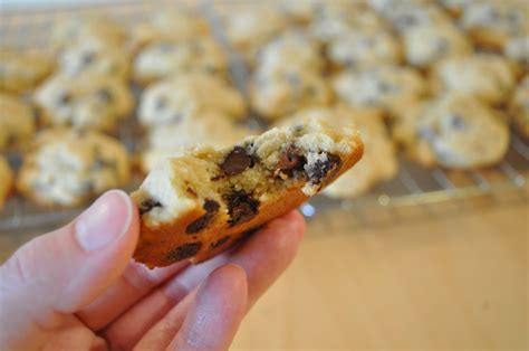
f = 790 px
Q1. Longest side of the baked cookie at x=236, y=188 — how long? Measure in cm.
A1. 5.8 cm

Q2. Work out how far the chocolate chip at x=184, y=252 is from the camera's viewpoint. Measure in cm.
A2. 19.4 cm

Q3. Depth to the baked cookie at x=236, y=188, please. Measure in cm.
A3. 19.6 cm

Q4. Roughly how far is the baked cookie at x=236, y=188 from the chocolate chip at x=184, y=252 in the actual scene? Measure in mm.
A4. 20 mm

